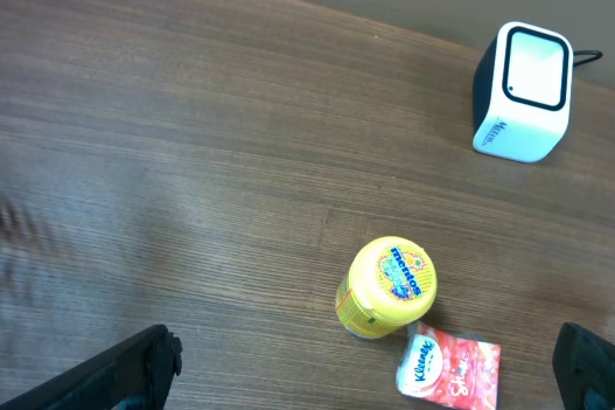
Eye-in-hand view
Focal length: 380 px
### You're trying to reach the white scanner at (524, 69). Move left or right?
Pretty sure it's right.

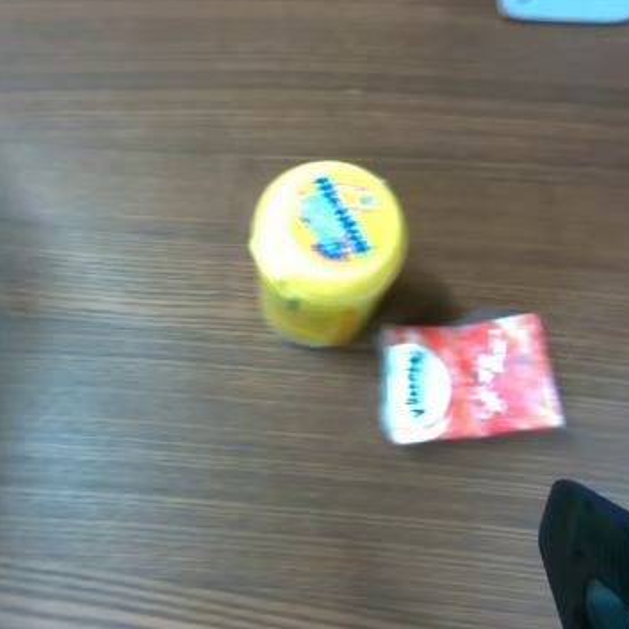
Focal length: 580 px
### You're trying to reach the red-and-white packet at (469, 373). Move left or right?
Pretty sure it's right.

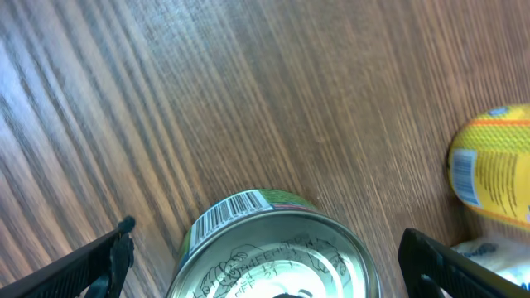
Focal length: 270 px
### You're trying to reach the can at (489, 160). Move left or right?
Pretty sure it's right.

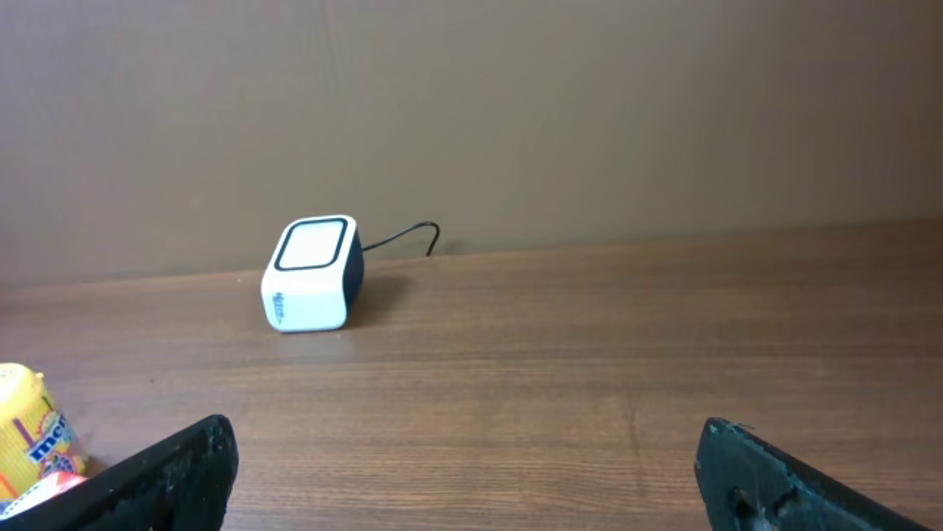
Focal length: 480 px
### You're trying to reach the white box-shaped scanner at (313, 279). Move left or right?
Pretty sure it's left.

